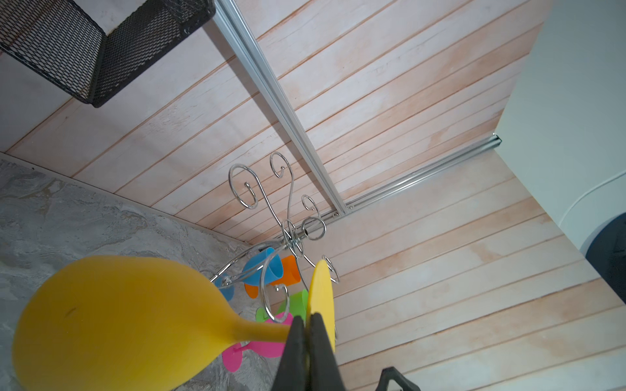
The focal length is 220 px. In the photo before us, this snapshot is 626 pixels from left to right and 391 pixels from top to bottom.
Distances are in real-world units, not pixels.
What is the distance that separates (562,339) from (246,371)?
834 millimetres

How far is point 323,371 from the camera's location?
0.064m

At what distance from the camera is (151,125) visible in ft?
1.240

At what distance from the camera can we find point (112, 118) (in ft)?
1.140

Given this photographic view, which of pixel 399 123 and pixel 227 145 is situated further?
pixel 399 123

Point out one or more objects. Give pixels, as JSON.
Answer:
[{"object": "bowl", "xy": [118, 322]}, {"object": "chrome rack", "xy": [291, 237]}]

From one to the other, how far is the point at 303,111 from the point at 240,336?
1.436 ft

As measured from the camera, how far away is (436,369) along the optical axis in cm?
64.2

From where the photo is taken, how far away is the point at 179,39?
16.7cm

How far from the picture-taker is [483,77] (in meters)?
0.547

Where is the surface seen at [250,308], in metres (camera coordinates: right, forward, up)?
(-0.175, 0.687, -0.312)

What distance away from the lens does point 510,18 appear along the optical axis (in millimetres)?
444

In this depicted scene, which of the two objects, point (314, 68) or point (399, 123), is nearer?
point (314, 68)

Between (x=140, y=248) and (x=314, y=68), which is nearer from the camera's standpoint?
(x=314, y=68)

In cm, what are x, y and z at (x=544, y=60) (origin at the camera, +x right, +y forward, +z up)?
(57.6, 53.2, 32.1)

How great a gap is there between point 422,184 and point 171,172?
0.796 m

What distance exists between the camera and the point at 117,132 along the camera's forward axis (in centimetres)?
36.6

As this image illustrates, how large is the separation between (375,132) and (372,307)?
53.5cm
